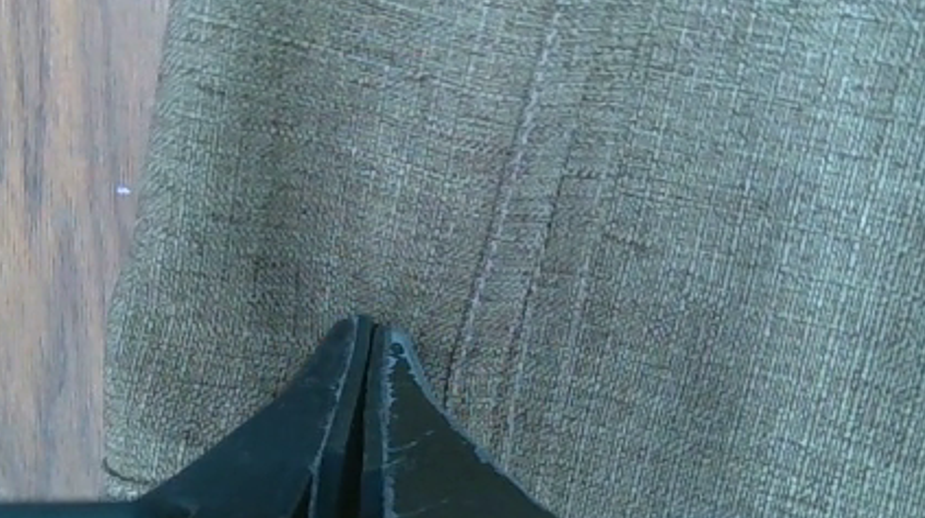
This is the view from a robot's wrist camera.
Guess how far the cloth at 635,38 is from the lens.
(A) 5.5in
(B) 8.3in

(A)

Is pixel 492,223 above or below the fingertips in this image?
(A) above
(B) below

(A)

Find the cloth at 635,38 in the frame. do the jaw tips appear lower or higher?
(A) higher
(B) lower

(B)

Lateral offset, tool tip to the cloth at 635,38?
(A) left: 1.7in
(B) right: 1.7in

(B)

